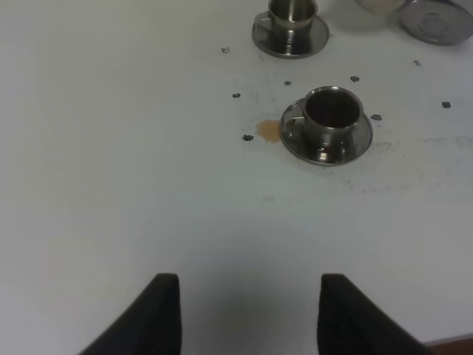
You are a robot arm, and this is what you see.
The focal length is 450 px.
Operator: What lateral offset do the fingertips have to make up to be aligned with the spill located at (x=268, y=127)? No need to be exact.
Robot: right 1in
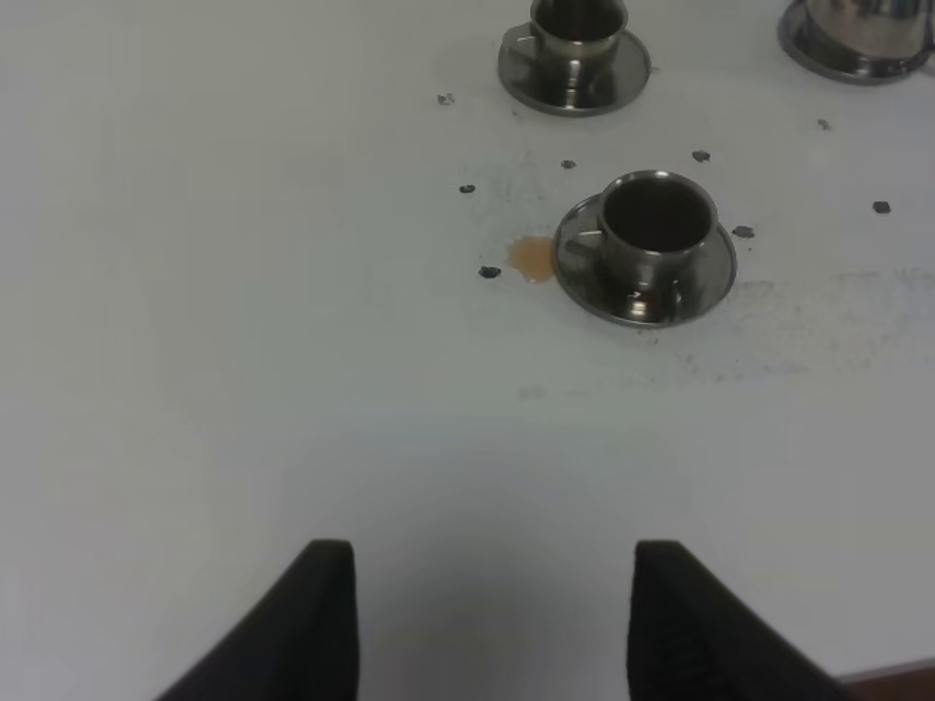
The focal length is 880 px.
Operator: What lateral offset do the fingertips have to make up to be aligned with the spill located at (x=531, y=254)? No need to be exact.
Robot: right 1in
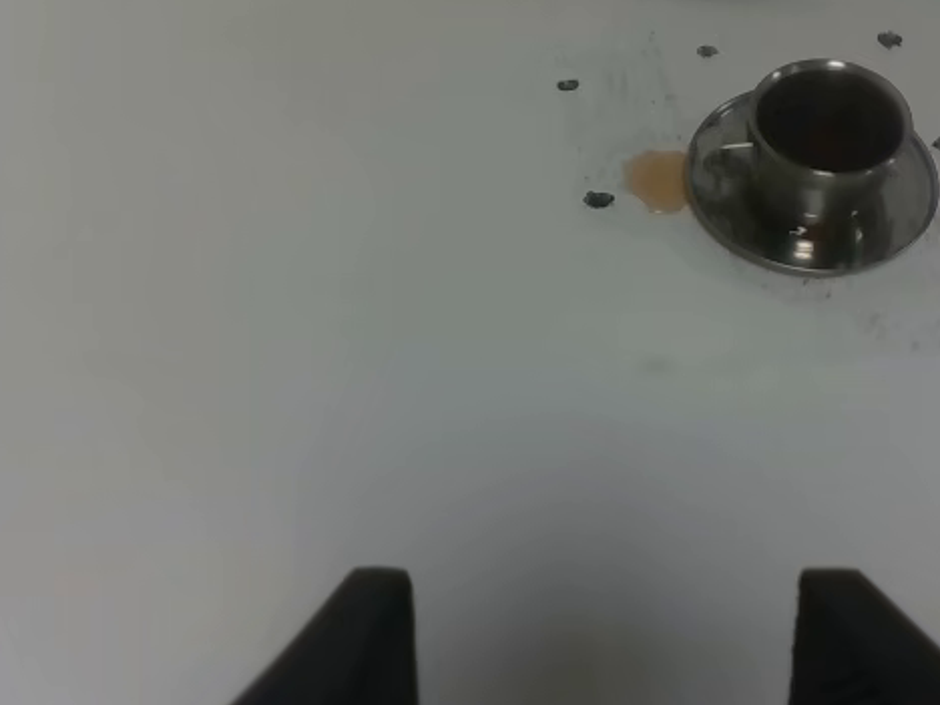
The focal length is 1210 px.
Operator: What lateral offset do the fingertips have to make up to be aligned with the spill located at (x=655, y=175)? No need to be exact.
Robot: right 1in
